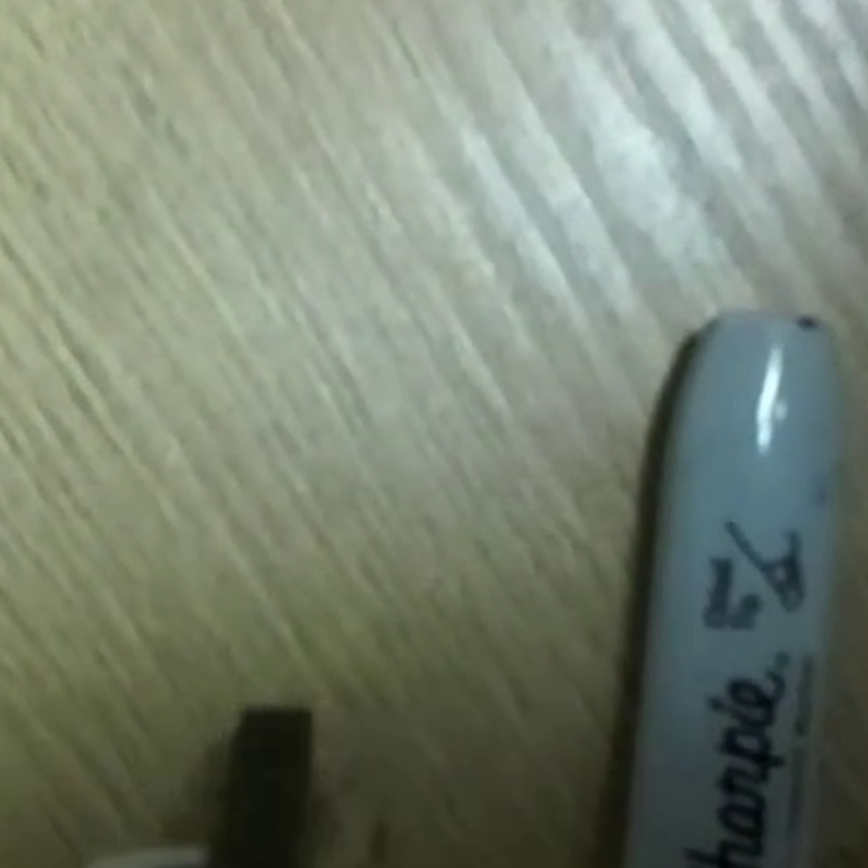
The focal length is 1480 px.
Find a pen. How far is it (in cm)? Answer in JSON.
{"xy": [733, 715], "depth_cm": 16.2}
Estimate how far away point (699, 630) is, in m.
0.162
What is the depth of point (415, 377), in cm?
16.9
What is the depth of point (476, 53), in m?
0.165
